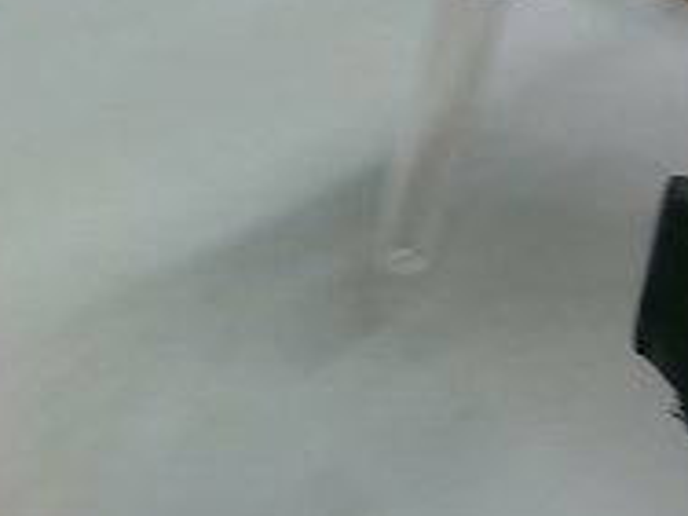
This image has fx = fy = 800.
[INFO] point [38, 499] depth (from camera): 0.202 m.
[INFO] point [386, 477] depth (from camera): 0.220 m.
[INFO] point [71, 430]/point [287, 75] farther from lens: Point [287, 75].
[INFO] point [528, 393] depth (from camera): 0.244 m.
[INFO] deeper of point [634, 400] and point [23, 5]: Point [23, 5].
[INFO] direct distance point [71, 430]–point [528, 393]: 0.131 m.
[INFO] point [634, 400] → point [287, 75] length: 0.190 m.
